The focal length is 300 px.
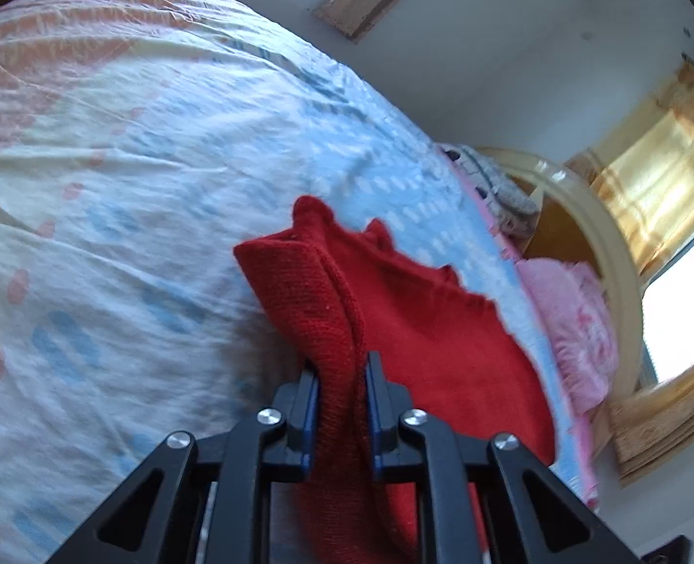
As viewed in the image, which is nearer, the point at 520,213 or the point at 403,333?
the point at 403,333

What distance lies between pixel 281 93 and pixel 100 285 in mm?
326

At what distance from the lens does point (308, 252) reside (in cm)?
12.8

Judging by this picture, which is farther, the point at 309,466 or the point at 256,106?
the point at 256,106

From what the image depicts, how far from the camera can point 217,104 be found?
218 mm

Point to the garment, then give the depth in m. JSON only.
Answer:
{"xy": [430, 332], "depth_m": 0.230}

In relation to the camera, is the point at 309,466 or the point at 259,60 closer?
the point at 309,466

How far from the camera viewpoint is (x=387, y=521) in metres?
0.08

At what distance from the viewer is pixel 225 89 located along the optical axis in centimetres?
24.1

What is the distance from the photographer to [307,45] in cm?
77.7

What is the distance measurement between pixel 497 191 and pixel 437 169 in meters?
0.57

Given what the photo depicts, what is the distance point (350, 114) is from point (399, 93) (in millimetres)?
1715

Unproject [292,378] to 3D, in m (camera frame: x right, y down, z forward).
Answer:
(-0.026, 0.047, 0.139)

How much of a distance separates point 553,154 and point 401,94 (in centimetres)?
113.6

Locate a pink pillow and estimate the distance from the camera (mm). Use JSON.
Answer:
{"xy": [576, 313], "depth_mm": 775}

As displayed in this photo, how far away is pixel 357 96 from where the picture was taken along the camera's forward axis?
2.352ft

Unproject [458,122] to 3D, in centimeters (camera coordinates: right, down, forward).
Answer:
(83.1, -119.0, 188.6)

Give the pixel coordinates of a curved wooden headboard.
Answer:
[610, 245]

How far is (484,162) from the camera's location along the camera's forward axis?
4.309 ft

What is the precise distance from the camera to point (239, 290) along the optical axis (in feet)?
0.48
